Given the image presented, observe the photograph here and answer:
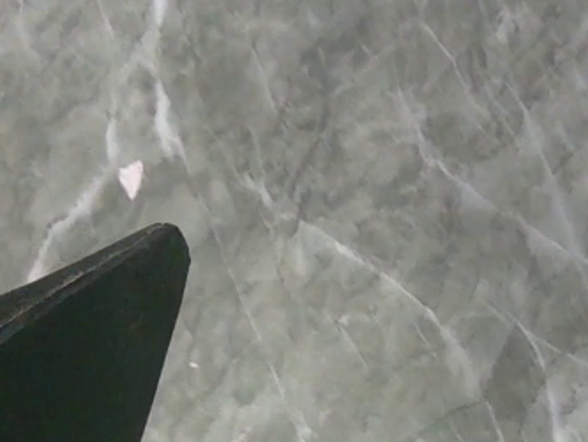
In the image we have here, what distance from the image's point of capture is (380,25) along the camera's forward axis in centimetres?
21.0

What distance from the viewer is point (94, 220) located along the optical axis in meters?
0.226

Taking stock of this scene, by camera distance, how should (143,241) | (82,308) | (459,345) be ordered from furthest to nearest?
1. (459,345)
2. (143,241)
3. (82,308)

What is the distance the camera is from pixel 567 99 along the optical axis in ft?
0.647

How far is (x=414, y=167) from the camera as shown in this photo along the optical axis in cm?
20.6

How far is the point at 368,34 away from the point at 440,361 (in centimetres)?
9.1

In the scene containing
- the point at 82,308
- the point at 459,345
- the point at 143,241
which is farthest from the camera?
the point at 459,345

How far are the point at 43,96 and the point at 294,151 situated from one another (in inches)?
2.94

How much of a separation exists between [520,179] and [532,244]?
0.058ft

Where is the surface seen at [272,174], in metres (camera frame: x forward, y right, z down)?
(0.215, -0.005, -0.013)

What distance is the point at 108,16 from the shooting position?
0.229 meters

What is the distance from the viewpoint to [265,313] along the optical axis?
0.213 meters

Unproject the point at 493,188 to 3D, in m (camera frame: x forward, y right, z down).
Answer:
(0.201, 0.054, -0.009)

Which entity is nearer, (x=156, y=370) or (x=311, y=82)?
(x=156, y=370)

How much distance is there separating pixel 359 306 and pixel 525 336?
4.5 cm

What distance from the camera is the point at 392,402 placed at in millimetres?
204

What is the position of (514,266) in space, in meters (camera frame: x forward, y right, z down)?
(0.198, 0.058, 0.012)

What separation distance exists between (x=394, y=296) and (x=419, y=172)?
1.33 inches

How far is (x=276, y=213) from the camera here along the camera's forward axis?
21.4 cm

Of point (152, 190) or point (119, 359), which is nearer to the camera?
point (119, 359)

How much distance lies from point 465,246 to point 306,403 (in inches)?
2.31

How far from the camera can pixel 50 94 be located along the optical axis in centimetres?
23.1

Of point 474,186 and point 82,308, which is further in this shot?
point 474,186
